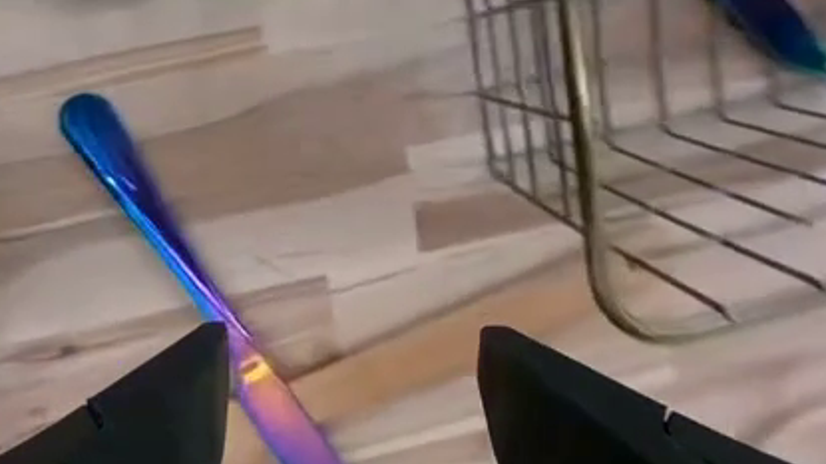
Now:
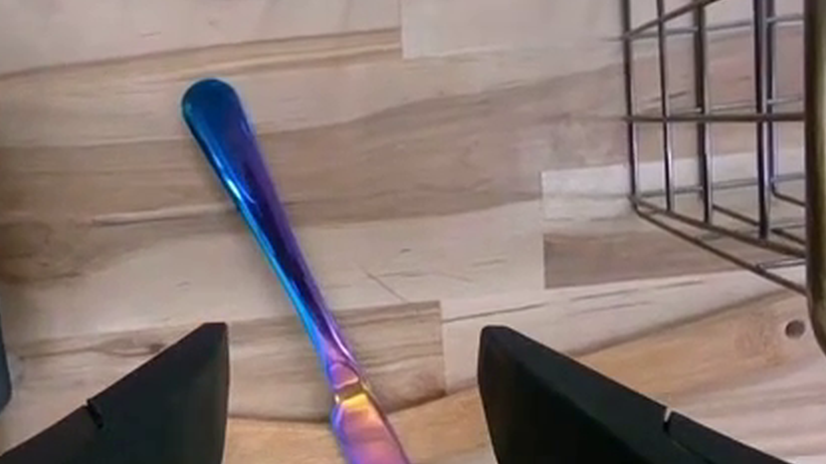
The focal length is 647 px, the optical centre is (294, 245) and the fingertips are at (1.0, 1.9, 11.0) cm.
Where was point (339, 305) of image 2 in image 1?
[235, 289]
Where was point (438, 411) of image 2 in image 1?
[334, 373]
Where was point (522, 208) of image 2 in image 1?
[391, 182]
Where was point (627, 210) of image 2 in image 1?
[486, 174]
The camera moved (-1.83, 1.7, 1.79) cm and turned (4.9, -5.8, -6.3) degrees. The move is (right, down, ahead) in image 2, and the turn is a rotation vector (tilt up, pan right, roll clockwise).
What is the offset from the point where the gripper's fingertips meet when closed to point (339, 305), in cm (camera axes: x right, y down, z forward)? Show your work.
Same point in image 1: (235, 289)
Lens distortion: small
Corrected for the turn = (235, 289) rotated by (-4.9, 5.8, 6.3) degrees = (293, 341)
Shift in x = 293 - 339 = -46 px
Pixels from centre = 293 - 294 = -1 px
Depth = (focal length × move right - pixels from centre × move ahead) / shift = (647 × (-1.83) - (-1) × 1.79) / (-46) = (-1184.01 - (-1.79)) / (-46) = -1182.22 / (-46) = 25.7 cm
Right of the camera = (x - centre x) × depth / focal length = (339 - 294) × 25.7 / 647 = 1.8 cm
Down from the camera = (y - centre y) × depth / focal length = (305 - 245) × 25.7 / 647 = 2.4 cm
Offset = (right, down, depth) - fingertips = (1.8, 2.4, 25.7) - (1.0, 1.9, 11.0) = (0.8, 0.5, 14.7) cm
Between the fingers? no
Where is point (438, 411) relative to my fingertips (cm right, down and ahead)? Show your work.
Same point in image 1: (334, 373)
Lens distortion: small
Corrected for the turn = (334, 373) rotated by (-4.9, 5.8, 6.3) degrees = (384, 441)
Shift in x = 384 - 438 = -54 px
Pixels from centre = 384 - 294 = 90 px
Depth = (focal length × move right - pixels from centre × move ahead) / shift = (647 × (-1.83) - 90 × 1.79) / (-54) = (-1184.01 - 161.1) / (-54) = -1345.11 / (-54) = 24.9 cm
Right of the camera = (x - centre x) × depth / focal length = (438 - 294) × 24.9 / 647 = 5.5 cm
Down from the camera = (y - centre y) × depth / focal length = (411 - 245) × 24.9 / 647 = 6.4 cm
Offset = (right, down, depth) - fingertips = (5.5, 6.4, 24.9) - (1.0, 1.9, 11.0) = (4.5, 4.5, 13.9) cm
Between the fingers? no
